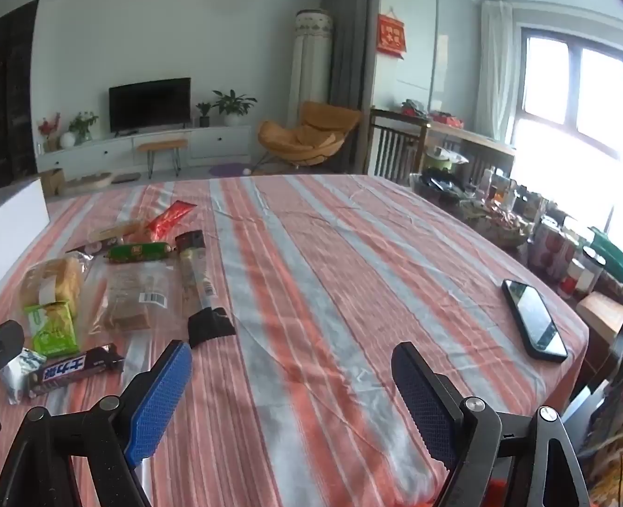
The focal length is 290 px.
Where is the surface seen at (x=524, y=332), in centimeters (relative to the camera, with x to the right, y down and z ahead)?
(28.4, 9.9, 29.4)

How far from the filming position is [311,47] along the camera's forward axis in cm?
235.1

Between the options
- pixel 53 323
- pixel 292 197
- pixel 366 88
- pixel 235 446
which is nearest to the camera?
pixel 235 446

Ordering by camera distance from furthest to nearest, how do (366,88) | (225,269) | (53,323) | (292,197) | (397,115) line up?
(366,88) > (397,115) > (292,197) > (225,269) > (53,323)

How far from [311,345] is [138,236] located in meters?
0.300

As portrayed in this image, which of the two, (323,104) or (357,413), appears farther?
(323,104)

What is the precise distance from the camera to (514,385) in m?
0.228

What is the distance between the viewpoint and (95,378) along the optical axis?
0.185m

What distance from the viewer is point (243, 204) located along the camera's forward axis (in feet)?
1.810

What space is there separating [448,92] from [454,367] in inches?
134.94

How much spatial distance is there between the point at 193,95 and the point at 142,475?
310.9 centimetres

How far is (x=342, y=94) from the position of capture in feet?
8.327

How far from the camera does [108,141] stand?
2175 millimetres

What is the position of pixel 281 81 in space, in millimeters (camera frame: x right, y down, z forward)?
(-293, -1858, 2702)

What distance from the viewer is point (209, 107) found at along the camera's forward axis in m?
2.545

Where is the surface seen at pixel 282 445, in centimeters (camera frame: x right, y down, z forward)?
(-1.8, 13.7, 17.3)

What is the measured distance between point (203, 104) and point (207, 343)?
115.49 inches

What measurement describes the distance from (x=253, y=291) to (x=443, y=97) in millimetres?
3368

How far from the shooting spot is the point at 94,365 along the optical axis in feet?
0.589

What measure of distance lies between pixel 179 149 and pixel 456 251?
2.754m

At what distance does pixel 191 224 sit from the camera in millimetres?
457

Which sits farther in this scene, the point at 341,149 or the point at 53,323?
the point at 341,149
